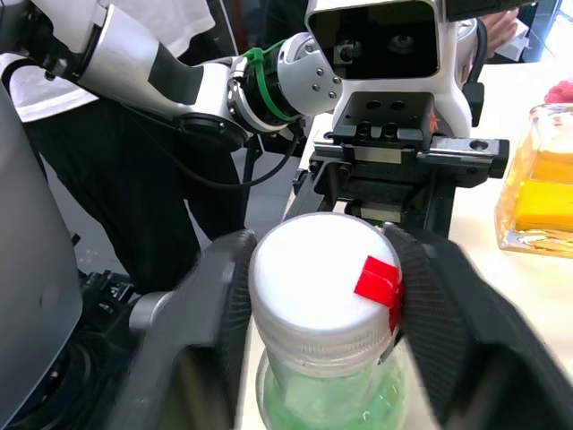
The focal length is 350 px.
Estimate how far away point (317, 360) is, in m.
0.078
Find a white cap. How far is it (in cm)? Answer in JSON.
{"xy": [325, 331], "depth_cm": 7.2}
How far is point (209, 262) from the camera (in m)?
0.076
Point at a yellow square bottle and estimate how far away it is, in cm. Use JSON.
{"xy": [534, 210], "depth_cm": 27.9}
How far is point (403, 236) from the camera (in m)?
0.085
